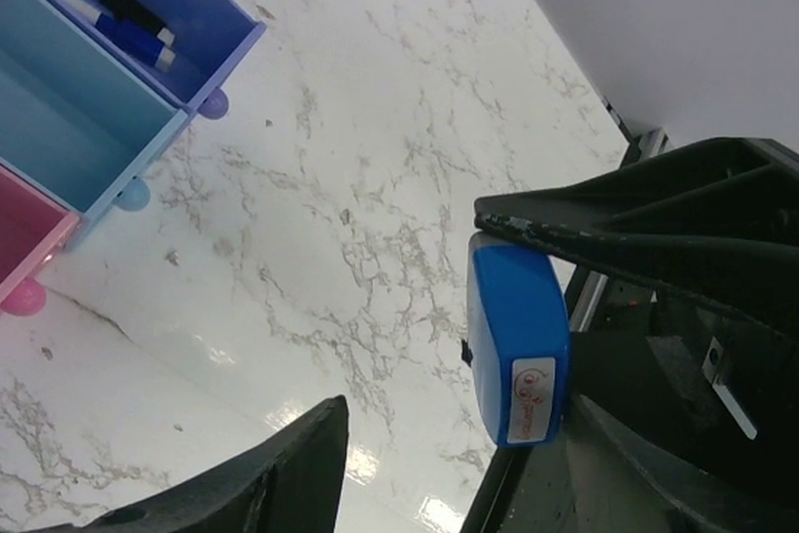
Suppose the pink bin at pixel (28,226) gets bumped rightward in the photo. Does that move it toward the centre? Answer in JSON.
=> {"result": "yes"}
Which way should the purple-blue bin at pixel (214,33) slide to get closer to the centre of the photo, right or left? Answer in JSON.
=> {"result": "right"}
